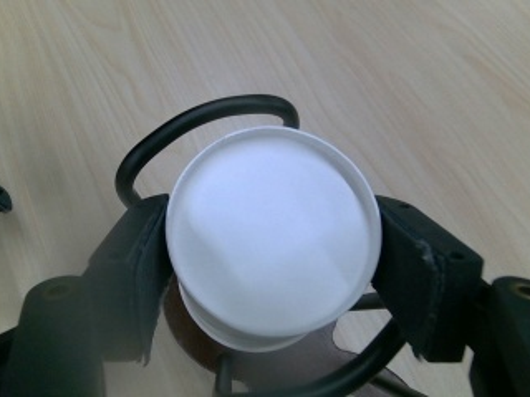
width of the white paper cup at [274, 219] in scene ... 4.9 cm
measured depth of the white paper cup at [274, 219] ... 8.4 cm
